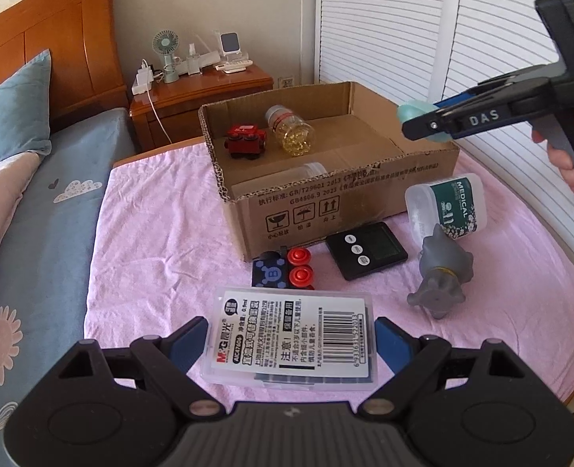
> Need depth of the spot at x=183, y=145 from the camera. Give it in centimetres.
44.6
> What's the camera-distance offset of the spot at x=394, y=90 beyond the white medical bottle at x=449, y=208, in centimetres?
57.5
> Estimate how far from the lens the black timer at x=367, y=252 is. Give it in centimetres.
27.1
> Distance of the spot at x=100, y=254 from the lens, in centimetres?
29.1
